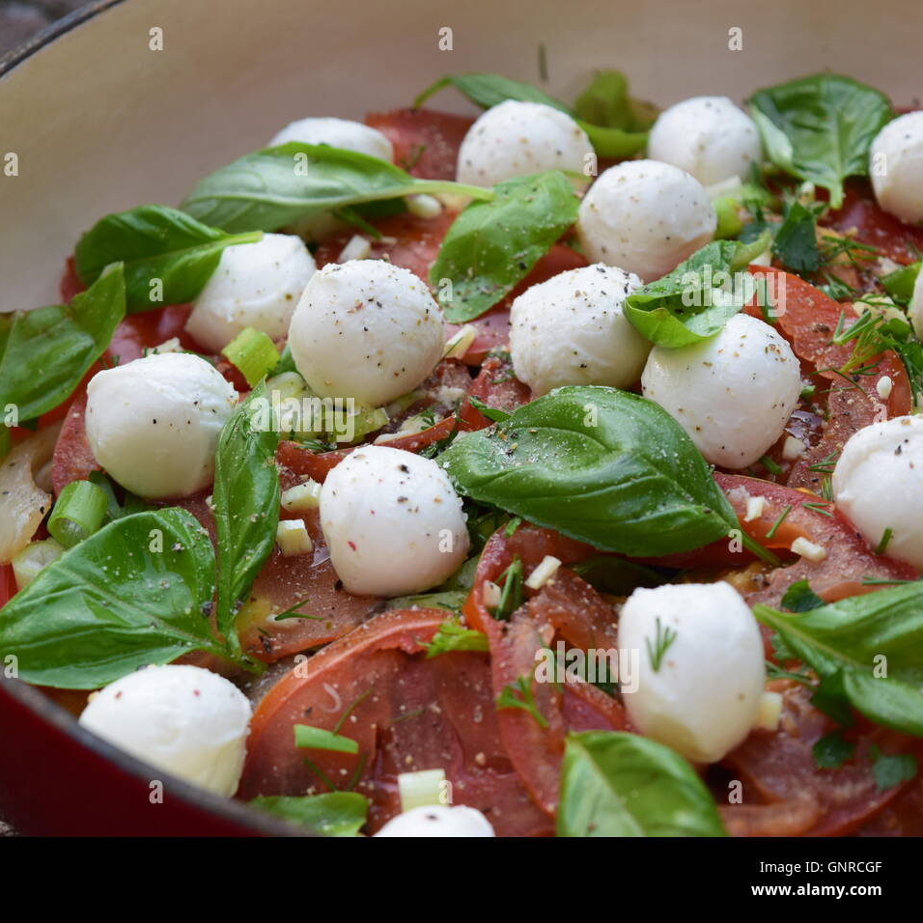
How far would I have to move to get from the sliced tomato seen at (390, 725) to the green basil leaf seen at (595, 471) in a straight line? around 0.056 m
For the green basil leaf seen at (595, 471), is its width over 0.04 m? no
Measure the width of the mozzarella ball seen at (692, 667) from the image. around 0.023 m
